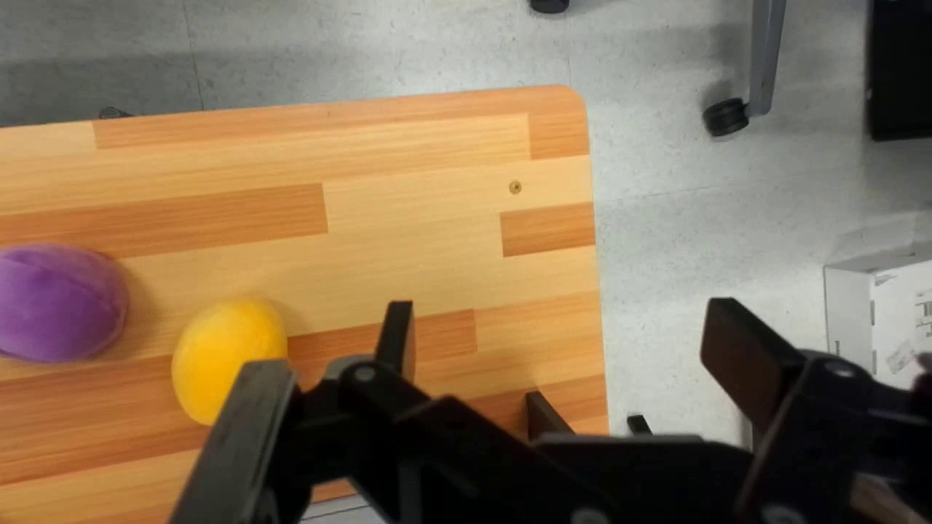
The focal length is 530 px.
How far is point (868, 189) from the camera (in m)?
1.169
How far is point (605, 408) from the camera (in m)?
0.367
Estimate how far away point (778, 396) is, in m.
0.126
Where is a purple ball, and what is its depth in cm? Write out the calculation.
Pixel: (62, 288)
Edge pixels: (64, 246), (64, 360)
Size in the image = 360 - 246 = 114 px
Physical size ≈ 5.7 cm
Depth = focal length × physical size / size in the image = 530 × 5.7 / 114 = 26.5 cm
